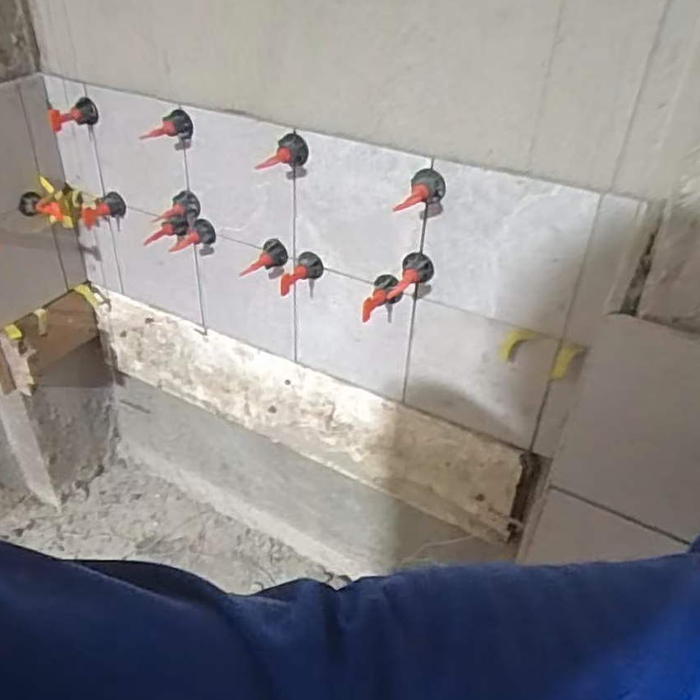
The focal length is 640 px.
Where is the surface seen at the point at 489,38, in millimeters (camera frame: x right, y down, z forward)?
(114, -257, 531)

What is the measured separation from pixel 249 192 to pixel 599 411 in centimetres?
46.0

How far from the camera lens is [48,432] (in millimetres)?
1018

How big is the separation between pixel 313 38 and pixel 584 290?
1.149ft

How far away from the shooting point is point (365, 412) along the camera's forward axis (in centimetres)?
80.6

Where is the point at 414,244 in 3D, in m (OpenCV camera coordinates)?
(0.064, -0.106, 0.646)

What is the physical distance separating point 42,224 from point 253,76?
35.1cm

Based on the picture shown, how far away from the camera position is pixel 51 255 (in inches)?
33.71

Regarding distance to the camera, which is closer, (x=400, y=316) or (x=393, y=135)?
(x=393, y=135)

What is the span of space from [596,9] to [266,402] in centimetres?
59.6

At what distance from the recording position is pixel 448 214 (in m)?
0.61

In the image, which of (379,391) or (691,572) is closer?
(691,572)

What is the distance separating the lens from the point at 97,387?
106.8 cm

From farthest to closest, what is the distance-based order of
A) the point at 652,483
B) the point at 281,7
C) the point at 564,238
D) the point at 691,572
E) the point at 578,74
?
the point at 281,7 → the point at 564,238 → the point at 578,74 → the point at 652,483 → the point at 691,572

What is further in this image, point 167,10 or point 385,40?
point 167,10

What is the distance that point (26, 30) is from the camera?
77.4cm

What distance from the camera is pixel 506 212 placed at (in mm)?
583

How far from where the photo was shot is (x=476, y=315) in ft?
2.16

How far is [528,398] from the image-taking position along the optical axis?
680mm

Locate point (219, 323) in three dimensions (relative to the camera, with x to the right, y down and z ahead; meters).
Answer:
(-0.174, -0.036, 0.848)

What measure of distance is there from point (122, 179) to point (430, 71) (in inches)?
17.08

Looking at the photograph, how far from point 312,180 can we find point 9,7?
1.426ft

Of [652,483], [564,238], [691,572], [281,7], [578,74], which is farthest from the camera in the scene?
[281,7]
